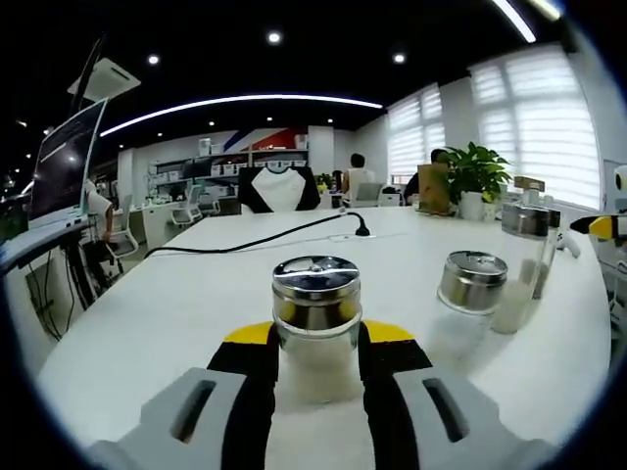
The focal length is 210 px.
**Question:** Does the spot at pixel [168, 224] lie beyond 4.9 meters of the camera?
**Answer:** No

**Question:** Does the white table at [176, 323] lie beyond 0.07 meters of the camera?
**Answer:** Yes

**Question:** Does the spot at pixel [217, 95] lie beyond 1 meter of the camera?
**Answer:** Yes

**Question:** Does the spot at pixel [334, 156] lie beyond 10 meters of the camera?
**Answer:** No

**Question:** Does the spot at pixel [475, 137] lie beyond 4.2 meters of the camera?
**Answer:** No

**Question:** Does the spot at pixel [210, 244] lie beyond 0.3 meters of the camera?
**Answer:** Yes

